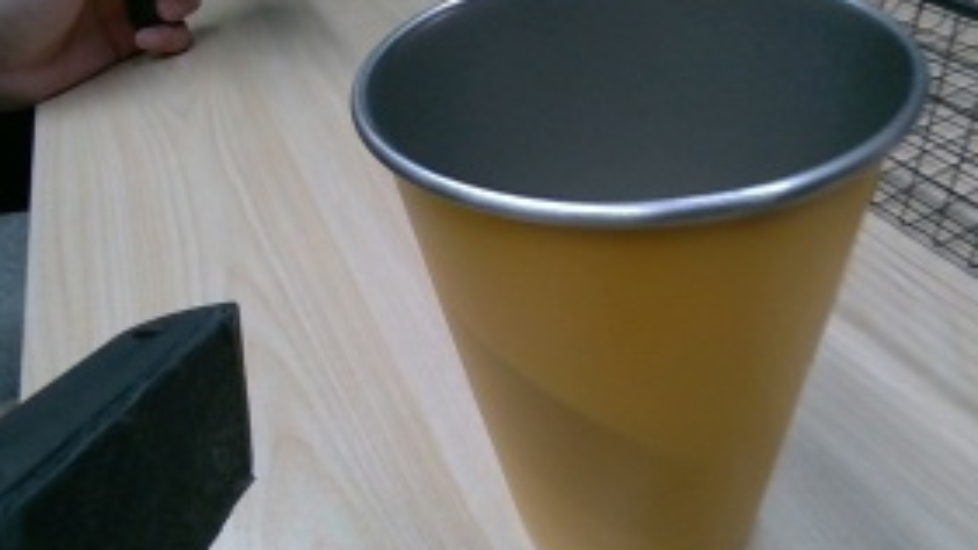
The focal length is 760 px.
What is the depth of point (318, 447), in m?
0.205
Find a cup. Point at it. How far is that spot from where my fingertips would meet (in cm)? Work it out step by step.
Where the fingertips would meet: at (598, 315), depth ≈ 11.2 cm
Cup: at (635, 123), depth ≈ 16.3 cm
Ahead = object depth − fingertip depth = 16.3 − 11.2 = 5.1 cm
Right of the fingertips ≈ 1.2 cm
Down from the fingertips ≈ -3.8 cm
Straight-line distance = √(ahead² + right² + down²) = √(5.1² + 1.2² + (-3.8)²) = 6.5 cm
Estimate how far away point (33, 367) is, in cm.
23.6
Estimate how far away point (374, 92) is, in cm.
12.0
